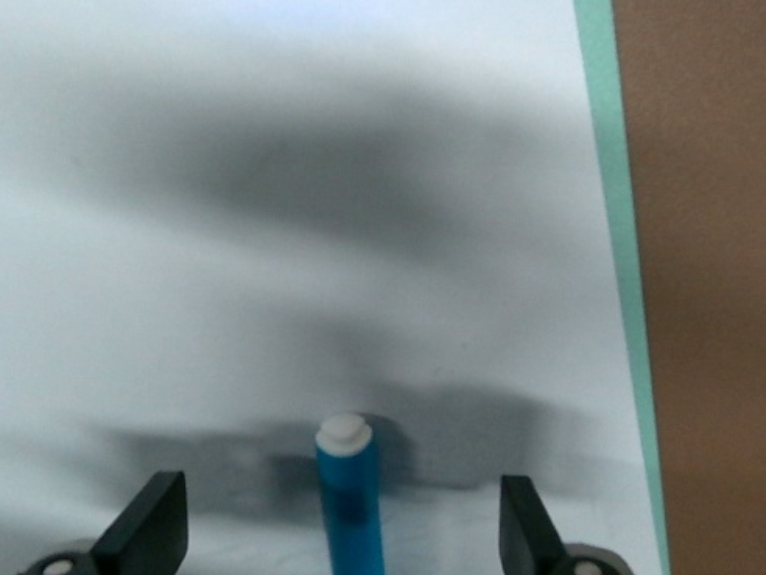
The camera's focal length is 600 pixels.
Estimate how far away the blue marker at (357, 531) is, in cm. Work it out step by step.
Real size ≈ 1.5 cm
Opposite edges: (327, 534), (380, 529)
Size in pixels = √((380 - 327)² + (534 - 529)²) = 53 px
Distance from the camera = focal length · real size / size in pixels = 600 · 1.5 / 53 = 17.0 cm
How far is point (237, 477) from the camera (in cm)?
17.4
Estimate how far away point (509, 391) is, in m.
0.168
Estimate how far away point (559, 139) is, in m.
0.149
